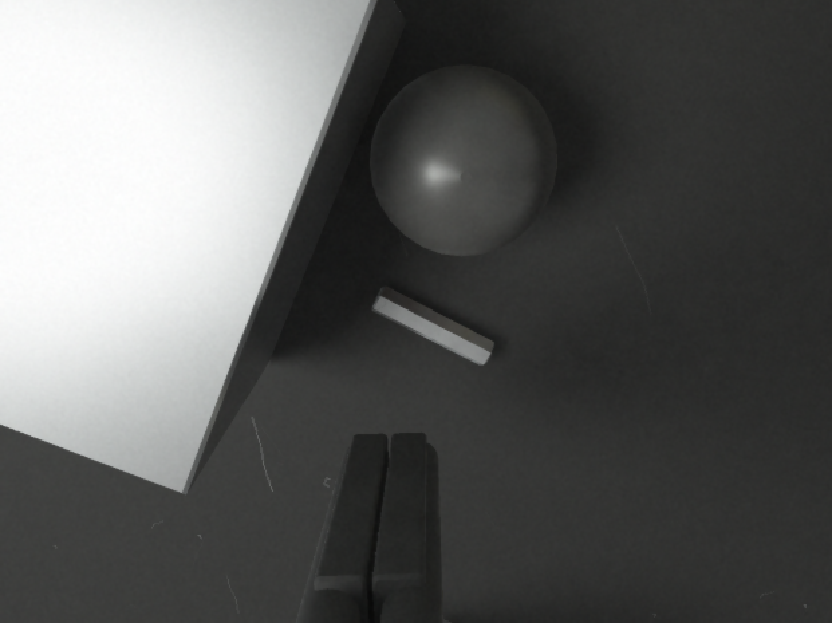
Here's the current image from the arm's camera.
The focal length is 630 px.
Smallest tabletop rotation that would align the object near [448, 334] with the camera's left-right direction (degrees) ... 28°
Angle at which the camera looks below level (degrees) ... 69°
